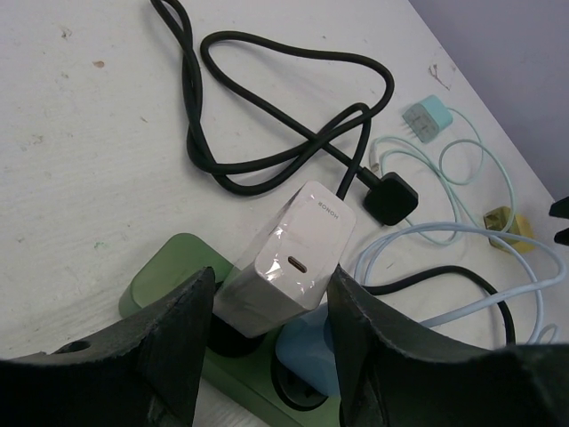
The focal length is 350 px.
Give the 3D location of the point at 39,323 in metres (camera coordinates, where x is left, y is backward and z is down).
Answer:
(0.111, -0.152, 0.047)

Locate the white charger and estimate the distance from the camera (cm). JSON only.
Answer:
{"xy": [298, 258], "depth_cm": 12.8}

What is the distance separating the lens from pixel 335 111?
0.332 m

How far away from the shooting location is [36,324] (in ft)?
0.495

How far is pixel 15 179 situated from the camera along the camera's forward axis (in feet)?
0.561

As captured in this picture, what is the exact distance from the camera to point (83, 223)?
17.8cm

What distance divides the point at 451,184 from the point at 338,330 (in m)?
0.318

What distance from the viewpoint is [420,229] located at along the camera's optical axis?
31.7 centimetres

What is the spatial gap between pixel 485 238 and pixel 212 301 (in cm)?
33.5

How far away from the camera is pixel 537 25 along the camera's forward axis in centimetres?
51.0

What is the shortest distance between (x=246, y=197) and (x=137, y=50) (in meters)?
0.131

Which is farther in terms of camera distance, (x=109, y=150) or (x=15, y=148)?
(x=109, y=150)

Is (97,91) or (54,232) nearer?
(54,232)

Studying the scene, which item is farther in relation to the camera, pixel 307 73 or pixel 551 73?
pixel 551 73

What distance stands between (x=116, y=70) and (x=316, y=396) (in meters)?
0.232

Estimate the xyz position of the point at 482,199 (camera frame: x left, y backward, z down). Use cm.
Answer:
(-22.6, -40.4, -2.0)

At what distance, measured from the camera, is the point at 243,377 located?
0.158m

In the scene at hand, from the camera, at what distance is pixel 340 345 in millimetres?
116
